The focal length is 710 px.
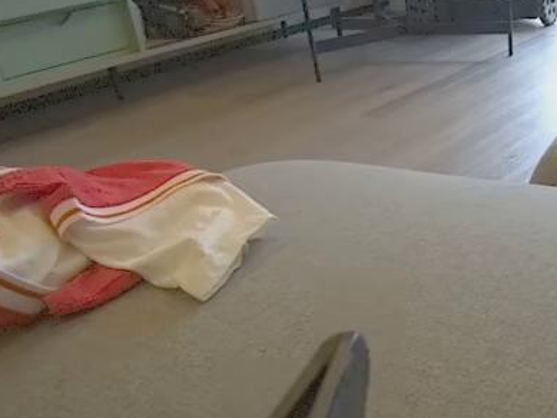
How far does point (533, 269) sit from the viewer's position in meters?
0.372

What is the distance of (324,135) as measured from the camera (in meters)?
2.023

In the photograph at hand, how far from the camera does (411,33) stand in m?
3.201

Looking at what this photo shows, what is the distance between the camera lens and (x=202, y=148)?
2.086 m

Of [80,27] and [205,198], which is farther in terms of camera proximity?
[80,27]

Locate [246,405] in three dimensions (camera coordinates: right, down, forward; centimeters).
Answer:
(-1.4, 8.8, 32.7)

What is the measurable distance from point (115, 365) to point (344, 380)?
11.97 inches

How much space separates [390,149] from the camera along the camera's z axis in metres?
1.825

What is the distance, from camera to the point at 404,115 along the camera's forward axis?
6.888 ft

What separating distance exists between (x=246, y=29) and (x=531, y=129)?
1.349m

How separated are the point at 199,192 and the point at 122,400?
7.46 inches

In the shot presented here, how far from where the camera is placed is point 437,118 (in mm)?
2026

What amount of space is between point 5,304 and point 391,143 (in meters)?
1.516

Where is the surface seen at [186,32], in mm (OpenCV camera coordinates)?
(-301, -622, 2813)

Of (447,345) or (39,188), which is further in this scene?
(39,188)

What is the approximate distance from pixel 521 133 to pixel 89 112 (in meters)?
1.481

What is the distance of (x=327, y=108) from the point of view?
227.0cm

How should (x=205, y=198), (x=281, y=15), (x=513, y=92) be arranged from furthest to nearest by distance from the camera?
(x=281, y=15), (x=513, y=92), (x=205, y=198)

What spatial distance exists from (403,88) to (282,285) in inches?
80.84

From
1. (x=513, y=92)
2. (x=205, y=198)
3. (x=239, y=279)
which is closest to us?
(x=239, y=279)

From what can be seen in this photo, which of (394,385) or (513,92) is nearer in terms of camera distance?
(394,385)

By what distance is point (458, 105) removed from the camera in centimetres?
210.6

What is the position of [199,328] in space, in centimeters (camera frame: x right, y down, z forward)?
(-4.0, 6.4, 39.9)
